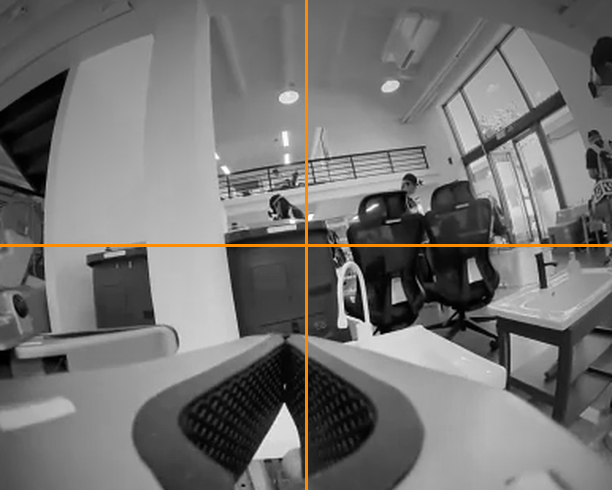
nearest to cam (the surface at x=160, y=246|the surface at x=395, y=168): the surface at x=160, y=246
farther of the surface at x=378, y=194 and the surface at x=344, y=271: the surface at x=378, y=194
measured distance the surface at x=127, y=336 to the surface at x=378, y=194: 1.32 meters
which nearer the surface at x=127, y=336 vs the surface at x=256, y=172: the surface at x=127, y=336
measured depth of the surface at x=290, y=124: 6.18 meters
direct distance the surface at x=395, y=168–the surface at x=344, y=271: 6.58 meters
